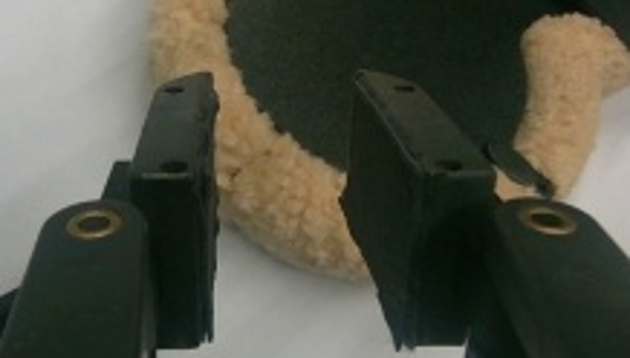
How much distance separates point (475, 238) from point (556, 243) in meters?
0.012

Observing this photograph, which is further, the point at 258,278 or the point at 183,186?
the point at 258,278

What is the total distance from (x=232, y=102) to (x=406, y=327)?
0.269ft

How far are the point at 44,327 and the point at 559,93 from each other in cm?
16.3

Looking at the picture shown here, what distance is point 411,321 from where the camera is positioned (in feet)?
0.292

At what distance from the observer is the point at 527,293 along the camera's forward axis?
0.222 feet

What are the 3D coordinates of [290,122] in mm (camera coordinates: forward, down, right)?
(159, -14, -7)

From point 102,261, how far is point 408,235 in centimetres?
4.0

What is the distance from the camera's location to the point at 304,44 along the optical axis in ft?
0.559

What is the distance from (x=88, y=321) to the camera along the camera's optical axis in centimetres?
6.0

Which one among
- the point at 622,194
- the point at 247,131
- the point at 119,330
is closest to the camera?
the point at 119,330

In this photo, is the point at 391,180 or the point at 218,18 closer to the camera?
the point at 391,180

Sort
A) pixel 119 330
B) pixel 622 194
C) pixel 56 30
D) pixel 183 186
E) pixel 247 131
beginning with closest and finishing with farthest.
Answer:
pixel 119 330
pixel 183 186
pixel 247 131
pixel 56 30
pixel 622 194

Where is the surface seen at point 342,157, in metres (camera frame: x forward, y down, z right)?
(0.160, -0.006, 0.006)

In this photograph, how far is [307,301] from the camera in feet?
0.554

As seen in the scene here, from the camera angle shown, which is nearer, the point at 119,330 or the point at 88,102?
the point at 119,330

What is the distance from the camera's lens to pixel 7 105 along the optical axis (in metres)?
0.162

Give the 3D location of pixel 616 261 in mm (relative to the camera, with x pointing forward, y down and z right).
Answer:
(72, 9, 32)

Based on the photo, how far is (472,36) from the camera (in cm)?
19.0

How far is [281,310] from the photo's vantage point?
16.6 cm

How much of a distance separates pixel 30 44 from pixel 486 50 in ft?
0.437

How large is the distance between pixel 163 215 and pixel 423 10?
5.19 inches

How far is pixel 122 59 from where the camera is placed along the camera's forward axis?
0.587 feet
